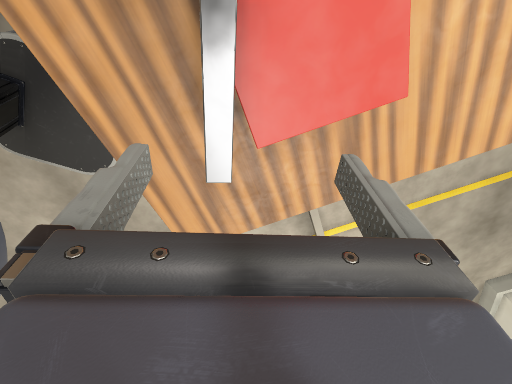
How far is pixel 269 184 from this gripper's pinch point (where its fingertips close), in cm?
42.1

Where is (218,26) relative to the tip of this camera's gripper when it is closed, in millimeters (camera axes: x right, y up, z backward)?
(-31, 146, -106)

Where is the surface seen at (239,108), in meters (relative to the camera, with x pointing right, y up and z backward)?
(-0.029, 0.146, -0.478)

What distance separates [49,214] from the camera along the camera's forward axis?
1.600 meters

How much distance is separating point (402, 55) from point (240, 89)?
0.207m

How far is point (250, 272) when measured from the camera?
0.220 feet

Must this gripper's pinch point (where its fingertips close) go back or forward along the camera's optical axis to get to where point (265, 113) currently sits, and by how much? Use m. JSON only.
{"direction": "forward", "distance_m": 0.201}

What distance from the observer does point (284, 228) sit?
1896mm

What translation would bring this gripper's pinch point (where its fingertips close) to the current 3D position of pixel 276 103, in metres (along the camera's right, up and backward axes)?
(0.032, 0.099, -0.195)

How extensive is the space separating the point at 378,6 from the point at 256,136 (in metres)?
0.204

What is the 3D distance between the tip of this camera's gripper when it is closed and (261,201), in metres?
0.446

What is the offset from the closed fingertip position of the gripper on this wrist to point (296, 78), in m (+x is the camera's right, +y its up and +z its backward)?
(0.056, 0.126, -0.179)

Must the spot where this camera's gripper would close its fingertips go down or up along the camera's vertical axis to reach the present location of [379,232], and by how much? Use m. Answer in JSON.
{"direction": "down", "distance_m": 0.034}

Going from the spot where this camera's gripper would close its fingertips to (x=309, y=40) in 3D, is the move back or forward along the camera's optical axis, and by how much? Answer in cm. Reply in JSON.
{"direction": "forward", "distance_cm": 15.5}

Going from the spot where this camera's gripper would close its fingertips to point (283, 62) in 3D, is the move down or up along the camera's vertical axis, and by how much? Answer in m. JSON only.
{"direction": "up", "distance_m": 0.140}

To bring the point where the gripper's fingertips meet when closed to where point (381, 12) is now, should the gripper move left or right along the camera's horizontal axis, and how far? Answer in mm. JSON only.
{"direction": "right", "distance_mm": 148}

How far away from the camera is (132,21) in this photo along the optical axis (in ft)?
1.266

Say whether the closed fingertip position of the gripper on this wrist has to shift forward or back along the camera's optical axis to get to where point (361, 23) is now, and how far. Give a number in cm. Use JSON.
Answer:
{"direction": "forward", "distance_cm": 15.1}

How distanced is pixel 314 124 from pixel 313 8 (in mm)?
136

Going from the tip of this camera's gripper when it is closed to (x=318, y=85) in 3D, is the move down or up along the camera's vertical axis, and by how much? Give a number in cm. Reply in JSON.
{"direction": "up", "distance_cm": 12.0}
